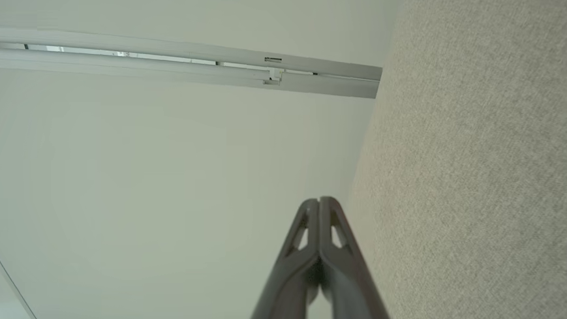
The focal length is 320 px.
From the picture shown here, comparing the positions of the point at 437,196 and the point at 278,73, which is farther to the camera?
the point at 278,73

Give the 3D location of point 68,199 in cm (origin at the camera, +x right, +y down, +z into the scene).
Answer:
(-54.1, 10.1, 83.2)

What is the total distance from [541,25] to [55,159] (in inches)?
35.86

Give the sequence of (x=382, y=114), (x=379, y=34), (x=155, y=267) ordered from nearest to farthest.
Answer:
1. (x=382, y=114)
2. (x=379, y=34)
3. (x=155, y=267)

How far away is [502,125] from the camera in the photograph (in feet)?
0.591

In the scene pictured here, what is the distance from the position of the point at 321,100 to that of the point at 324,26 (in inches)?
6.14

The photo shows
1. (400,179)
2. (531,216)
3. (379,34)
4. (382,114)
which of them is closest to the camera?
(531,216)

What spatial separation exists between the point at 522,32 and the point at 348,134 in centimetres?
61.3

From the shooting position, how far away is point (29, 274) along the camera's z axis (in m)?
0.951

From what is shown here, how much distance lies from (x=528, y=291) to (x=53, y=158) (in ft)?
2.997

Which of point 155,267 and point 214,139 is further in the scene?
point 155,267

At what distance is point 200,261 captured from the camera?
0.977m

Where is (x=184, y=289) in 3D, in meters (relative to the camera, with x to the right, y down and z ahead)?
(-0.320, 0.423, 1.034)

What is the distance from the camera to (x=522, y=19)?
174 millimetres

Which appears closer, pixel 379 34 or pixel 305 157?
pixel 379 34

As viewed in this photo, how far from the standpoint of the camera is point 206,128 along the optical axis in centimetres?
76.6

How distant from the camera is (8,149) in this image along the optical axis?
0.758 metres

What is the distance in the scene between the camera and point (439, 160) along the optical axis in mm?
240

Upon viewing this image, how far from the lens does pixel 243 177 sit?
837 mm

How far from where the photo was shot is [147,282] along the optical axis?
1.004 metres

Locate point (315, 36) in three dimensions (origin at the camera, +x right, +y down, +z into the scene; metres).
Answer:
(0.067, -0.255, 0.685)

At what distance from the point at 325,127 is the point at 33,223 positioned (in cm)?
79.9

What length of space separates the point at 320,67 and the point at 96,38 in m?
0.442
